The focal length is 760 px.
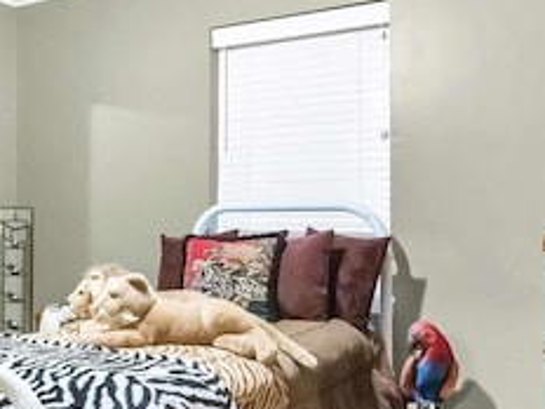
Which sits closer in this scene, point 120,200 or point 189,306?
point 189,306

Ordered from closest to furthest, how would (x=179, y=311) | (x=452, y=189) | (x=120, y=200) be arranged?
(x=179, y=311)
(x=452, y=189)
(x=120, y=200)

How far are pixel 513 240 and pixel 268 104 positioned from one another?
131 centimetres

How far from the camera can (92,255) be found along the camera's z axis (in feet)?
13.8

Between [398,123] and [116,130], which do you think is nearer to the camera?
[398,123]

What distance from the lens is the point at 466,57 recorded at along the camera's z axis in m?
3.44

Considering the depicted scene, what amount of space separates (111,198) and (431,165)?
171 centimetres

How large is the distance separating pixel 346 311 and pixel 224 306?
83cm

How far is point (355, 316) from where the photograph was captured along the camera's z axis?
3.17m

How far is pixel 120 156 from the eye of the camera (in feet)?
13.6

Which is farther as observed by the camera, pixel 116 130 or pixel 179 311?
pixel 116 130

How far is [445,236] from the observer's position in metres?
3.42

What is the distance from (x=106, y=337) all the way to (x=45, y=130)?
8.10 ft

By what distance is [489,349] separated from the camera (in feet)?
10.8

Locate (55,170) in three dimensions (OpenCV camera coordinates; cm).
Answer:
(-127, -20, 436)

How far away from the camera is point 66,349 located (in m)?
2.20

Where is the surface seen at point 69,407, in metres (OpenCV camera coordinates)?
(-0.44, 0.44, 1.56)

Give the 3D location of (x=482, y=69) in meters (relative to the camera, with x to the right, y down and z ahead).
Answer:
(0.83, -0.53, 3.41)

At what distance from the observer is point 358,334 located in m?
3.06

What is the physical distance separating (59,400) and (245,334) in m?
0.93

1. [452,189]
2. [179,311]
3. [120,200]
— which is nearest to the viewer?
[179,311]

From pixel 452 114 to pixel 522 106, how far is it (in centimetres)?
27

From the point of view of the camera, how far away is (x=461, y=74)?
136 inches
